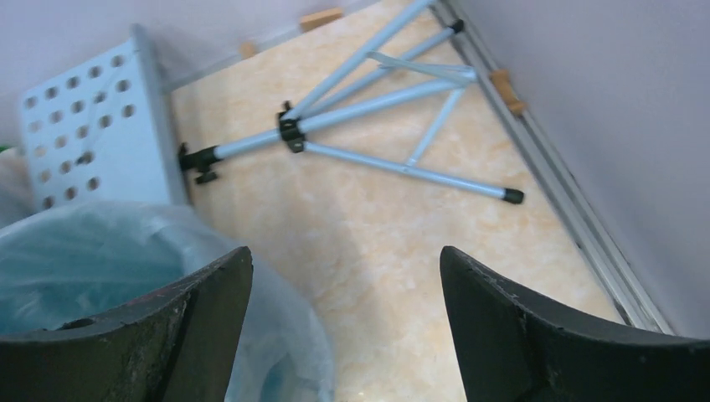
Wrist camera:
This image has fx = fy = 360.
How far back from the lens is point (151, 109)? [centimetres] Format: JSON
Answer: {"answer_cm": 51.5}
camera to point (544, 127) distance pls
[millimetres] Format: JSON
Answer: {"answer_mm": 517}
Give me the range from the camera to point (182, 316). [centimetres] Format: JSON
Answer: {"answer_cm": 8.6}
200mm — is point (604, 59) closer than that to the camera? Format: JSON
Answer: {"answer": false}
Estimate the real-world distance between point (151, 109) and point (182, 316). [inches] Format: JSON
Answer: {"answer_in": 20.6}
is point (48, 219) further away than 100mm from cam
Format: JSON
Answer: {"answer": true}
